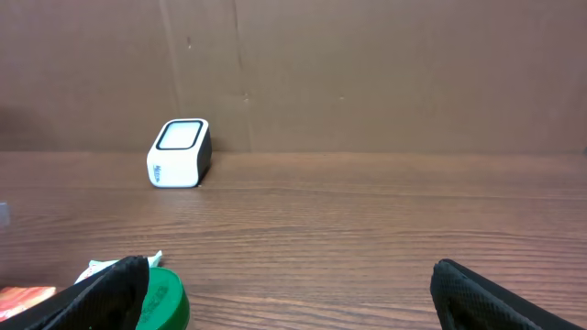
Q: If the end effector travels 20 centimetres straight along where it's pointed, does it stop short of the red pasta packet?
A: no
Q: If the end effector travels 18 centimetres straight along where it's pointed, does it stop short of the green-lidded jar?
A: no
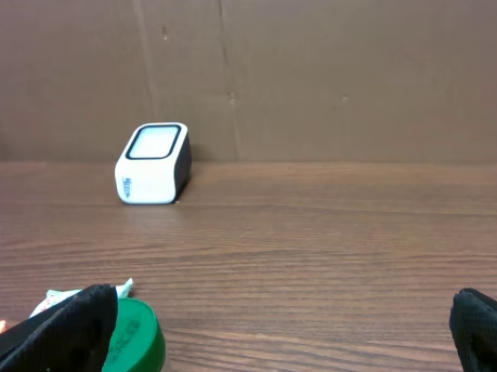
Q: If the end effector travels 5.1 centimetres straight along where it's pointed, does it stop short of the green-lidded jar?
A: yes
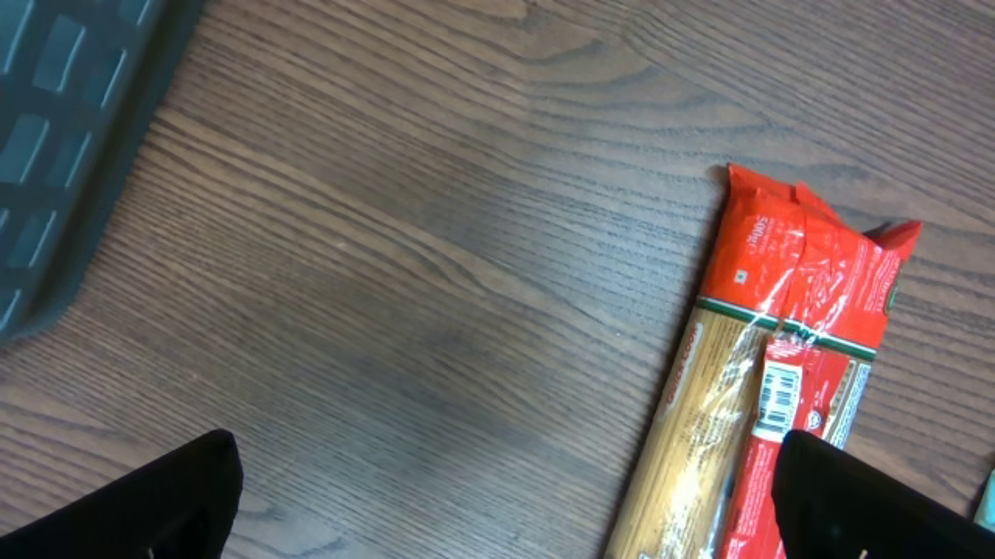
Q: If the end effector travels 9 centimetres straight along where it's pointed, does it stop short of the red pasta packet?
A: yes
